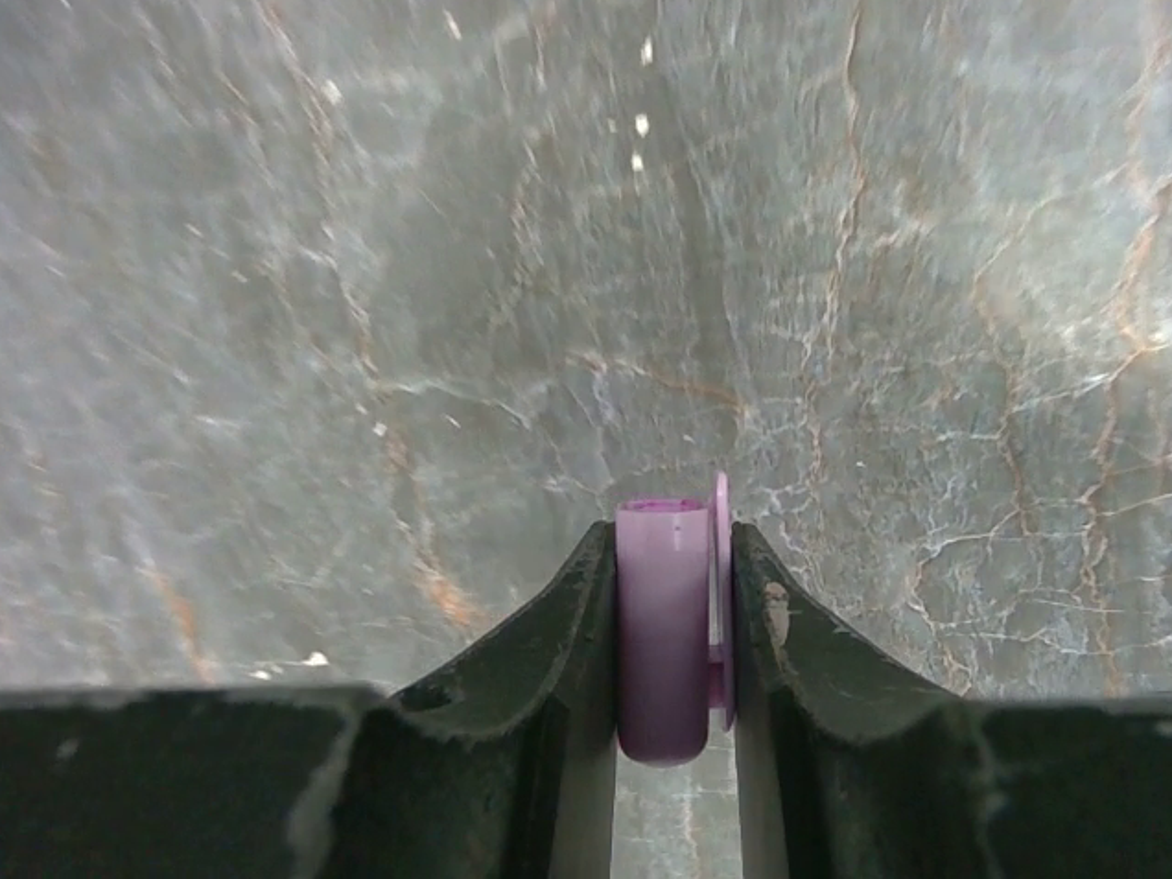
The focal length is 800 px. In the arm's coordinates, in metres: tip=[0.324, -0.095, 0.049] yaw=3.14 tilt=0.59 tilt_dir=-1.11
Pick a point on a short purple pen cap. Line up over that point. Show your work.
Short purple pen cap: pixel (664, 631)
Where the gripper would land: (727, 464)
Gap right in the picture ≈ 0.007 m (measured in the arm's xy plane; from this camera angle, the point appears left of the landing spot)
Gap up in the picture ≈ 0.000 m
Picture right, in the arm's axes = (cos(yaw), sin(yaw)) = (cos(3.14), sin(3.14)) = (-1.000, 0.002)
Picture up, in the arm's axes = (-sin(yaw), cos(yaw)) = (-0.002, -1.000)
Move = gap right × picture right + gap up × picture up = 0.007 × (-1.000, 0.002) + 0.000 × (-0.002, -1.000) = (-0.007, 0.000) m
Target = tip + move = (0.324, -0.095) + (-0.007, 0.000) = (0.317, -0.095) m
Distance to move = √((-0.007)² + 0.000²) = 0.007 m
Already lined up (within 0.02 m)? 0.007 < 0.02, so yes
